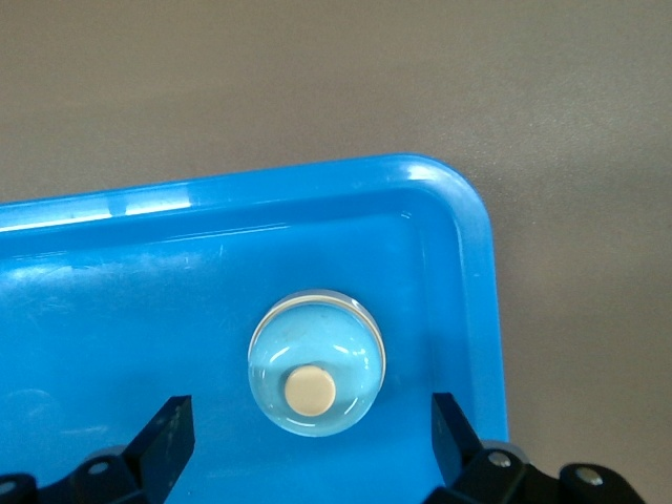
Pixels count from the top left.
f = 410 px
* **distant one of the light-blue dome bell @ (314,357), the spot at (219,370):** the spot at (219,370)
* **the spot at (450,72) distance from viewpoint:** 7.4 inches
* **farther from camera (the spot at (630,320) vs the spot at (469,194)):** the spot at (630,320)
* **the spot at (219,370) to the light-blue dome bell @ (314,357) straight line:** 2.6 inches
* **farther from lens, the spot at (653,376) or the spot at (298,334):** the spot at (653,376)
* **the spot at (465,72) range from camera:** 7.4 inches
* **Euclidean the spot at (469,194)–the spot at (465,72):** 2.6 inches
